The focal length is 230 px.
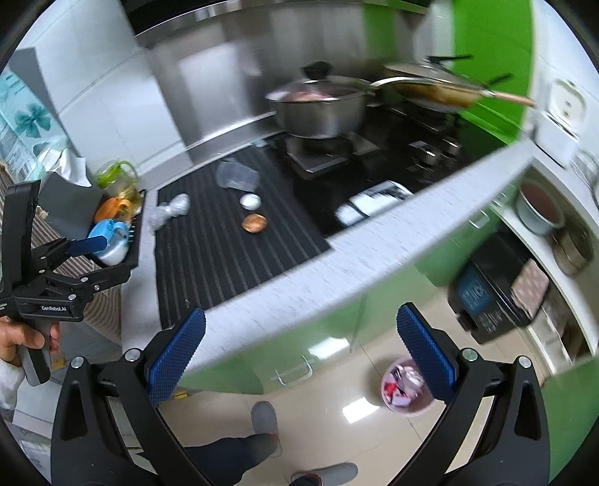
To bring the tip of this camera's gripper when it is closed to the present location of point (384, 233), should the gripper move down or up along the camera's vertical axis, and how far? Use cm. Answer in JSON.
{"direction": "up", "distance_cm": 5.1}

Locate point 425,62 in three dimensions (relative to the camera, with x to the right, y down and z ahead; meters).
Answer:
(0.481, -0.684, 0.574)

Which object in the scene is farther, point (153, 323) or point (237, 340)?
point (153, 323)

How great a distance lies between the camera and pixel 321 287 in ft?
1.033

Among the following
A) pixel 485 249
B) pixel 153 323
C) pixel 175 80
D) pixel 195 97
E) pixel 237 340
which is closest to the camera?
pixel 237 340

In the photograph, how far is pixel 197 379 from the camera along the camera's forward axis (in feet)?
1.042

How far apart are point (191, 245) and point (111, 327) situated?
22.8 cm

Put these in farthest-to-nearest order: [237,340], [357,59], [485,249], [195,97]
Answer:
1. [485,249]
2. [357,59]
3. [195,97]
4. [237,340]

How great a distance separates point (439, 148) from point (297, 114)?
37.0 centimetres

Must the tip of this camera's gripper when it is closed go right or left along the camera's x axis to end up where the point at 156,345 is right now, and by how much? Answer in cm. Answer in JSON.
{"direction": "left", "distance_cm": 5.6}

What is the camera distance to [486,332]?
2.380 ft

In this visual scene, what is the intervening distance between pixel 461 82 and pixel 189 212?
0.776 m

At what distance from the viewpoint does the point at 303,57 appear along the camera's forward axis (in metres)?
0.507

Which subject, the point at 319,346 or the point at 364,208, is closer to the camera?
the point at 364,208

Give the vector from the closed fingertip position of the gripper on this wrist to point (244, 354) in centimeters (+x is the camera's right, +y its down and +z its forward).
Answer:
(-8.0, 12.5, 16.7)

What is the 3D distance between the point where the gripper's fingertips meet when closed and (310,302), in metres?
0.180

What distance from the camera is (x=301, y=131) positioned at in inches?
16.60

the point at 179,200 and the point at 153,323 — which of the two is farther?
the point at 179,200

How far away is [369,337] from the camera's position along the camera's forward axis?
0.806 m

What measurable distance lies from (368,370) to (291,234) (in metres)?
0.817

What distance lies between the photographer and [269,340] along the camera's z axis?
29.1 cm

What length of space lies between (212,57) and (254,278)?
551 mm

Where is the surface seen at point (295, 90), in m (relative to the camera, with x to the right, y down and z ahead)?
(-0.010, -0.382, 0.489)

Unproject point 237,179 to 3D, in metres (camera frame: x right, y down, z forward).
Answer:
(-0.125, -0.126, 0.442)

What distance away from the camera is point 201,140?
1.870 ft

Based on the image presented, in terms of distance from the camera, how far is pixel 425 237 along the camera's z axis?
334 mm

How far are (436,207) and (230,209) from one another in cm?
39.7
